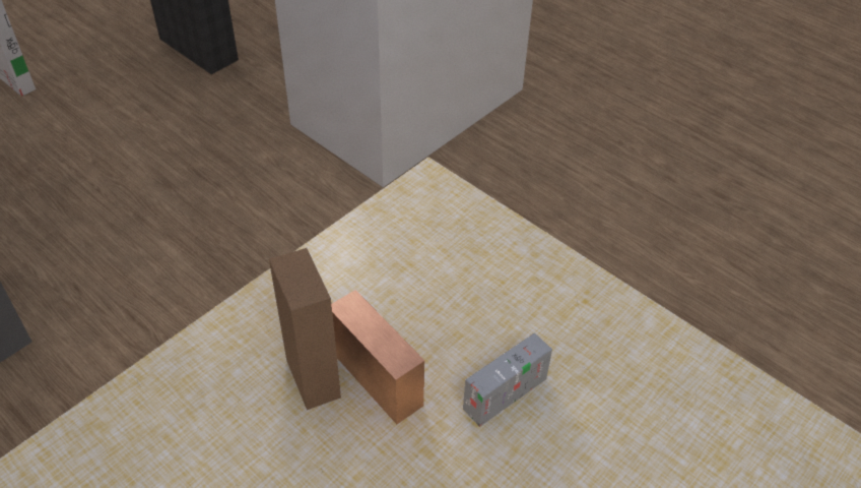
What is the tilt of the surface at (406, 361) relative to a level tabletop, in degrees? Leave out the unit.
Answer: 0
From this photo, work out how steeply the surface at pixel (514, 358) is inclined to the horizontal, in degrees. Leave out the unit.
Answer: 0
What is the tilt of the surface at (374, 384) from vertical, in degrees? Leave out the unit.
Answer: 0
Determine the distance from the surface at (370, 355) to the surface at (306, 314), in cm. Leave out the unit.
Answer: 9.1
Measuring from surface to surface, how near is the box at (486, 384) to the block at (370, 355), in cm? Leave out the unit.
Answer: 3.9
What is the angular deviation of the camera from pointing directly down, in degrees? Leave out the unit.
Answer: 43
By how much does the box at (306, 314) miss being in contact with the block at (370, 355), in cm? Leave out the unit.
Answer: 1.1
